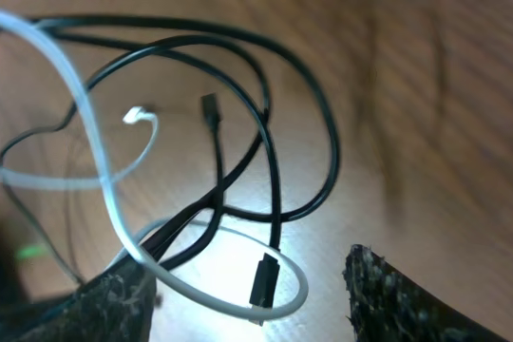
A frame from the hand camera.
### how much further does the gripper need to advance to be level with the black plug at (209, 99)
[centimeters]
Around 19 centimeters

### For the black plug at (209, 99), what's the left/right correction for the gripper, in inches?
1 inch to the left

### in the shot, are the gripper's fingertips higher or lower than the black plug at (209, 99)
Lower

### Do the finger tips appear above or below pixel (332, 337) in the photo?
Above

